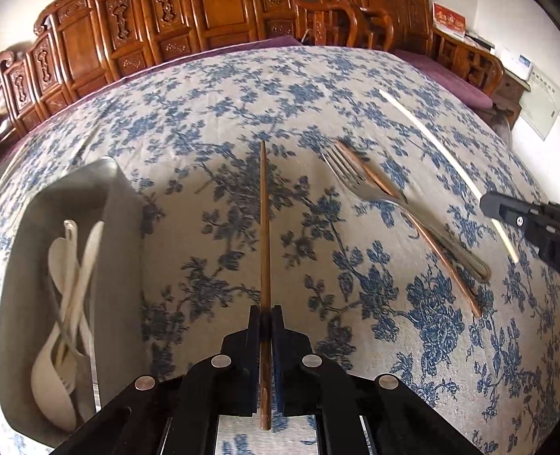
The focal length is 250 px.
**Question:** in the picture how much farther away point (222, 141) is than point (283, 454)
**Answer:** 14.7 cm

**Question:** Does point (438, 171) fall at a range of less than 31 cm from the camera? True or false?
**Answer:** true

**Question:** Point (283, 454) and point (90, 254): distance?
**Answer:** 18.9 cm

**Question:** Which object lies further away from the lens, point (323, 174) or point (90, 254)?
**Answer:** point (323, 174)

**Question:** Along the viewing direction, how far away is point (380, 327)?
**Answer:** 13.6 cm

